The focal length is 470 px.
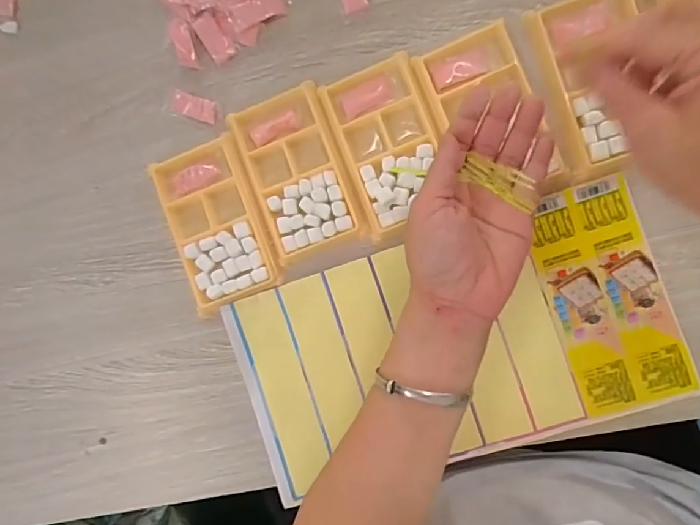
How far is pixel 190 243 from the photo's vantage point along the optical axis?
15.36 inches

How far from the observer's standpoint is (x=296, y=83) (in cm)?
39.3

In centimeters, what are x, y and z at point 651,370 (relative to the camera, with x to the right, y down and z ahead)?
(22.5, 8.1, 34.8)

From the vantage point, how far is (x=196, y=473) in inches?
15.68

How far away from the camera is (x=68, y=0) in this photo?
0.433 m

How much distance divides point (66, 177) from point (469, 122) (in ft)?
1.179

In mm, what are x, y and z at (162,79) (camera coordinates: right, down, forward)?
(-165, -161, 412)

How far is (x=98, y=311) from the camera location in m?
0.413

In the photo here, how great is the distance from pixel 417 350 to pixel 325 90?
0.749 ft

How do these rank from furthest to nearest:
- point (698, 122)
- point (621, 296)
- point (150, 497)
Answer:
point (150, 497) → point (621, 296) → point (698, 122)

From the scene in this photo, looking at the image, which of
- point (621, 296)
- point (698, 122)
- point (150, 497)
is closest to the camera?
point (698, 122)

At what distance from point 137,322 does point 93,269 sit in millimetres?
63

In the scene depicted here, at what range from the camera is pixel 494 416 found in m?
0.362

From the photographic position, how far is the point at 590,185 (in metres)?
0.357

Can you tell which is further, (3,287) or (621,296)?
(3,287)

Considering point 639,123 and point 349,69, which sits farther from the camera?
point 349,69

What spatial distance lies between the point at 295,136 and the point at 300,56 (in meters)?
0.070

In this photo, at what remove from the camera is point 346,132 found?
37.8 centimetres

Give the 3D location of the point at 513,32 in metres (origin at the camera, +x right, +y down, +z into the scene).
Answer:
(0.129, -0.181, 0.369)

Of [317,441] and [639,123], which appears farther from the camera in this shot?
[317,441]

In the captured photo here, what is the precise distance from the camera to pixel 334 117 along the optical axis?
15.10 inches

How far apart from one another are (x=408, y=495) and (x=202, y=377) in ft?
0.665

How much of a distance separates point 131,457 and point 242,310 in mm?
166
